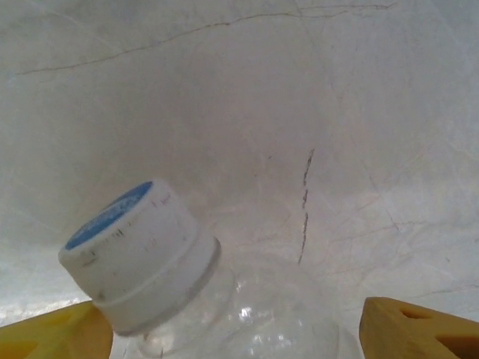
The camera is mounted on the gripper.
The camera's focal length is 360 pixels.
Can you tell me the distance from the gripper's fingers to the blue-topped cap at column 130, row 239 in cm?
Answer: 3.7 centimetres
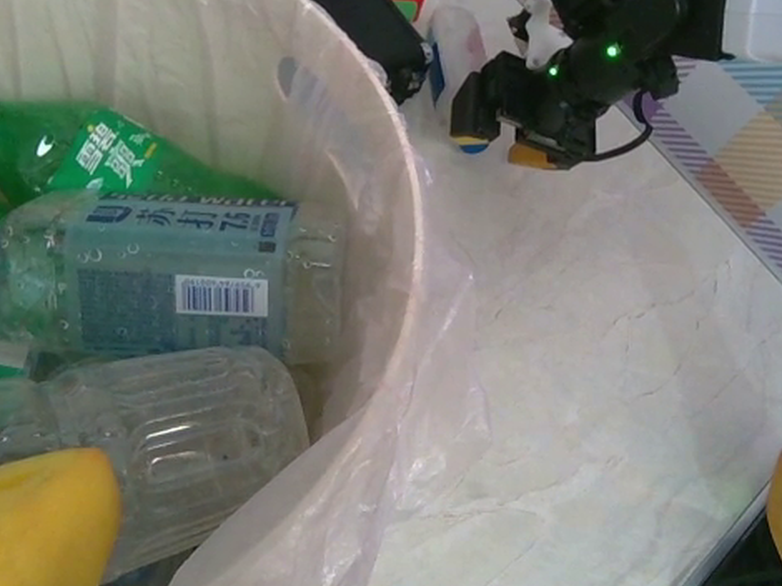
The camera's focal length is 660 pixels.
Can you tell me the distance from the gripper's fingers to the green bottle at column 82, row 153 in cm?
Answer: 25.1 centimetres
